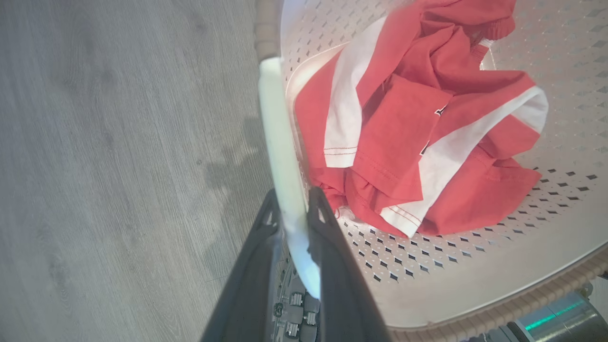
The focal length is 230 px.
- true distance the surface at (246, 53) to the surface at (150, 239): 39.8 cm.
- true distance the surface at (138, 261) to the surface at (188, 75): 36.9 cm.
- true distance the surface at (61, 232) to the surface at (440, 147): 64.2 cm.
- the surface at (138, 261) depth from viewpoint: 44.0 cm.
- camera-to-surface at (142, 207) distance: 43.4 cm.
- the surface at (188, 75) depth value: 42.9 cm.
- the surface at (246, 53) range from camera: 43.4 cm.
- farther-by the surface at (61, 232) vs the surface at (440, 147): 24.2 cm.
